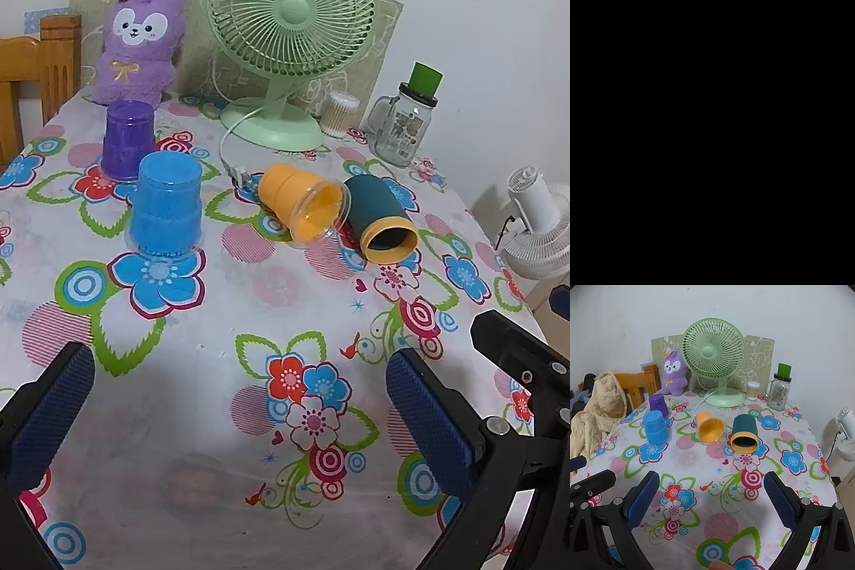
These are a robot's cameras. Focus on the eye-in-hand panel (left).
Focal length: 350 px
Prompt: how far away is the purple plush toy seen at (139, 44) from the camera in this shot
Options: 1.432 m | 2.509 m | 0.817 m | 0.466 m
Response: 0.466 m

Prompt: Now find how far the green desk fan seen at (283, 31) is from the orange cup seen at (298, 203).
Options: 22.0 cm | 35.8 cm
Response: 22.0 cm

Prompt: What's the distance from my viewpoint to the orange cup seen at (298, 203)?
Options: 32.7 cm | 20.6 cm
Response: 32.7 cm

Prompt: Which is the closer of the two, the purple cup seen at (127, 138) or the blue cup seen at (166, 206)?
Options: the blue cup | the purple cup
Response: the blue cup

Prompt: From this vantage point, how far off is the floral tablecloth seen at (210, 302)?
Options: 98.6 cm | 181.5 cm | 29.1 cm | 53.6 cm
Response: 29.1 cm

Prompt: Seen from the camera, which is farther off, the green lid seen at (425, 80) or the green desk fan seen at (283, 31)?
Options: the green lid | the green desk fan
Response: the green lid

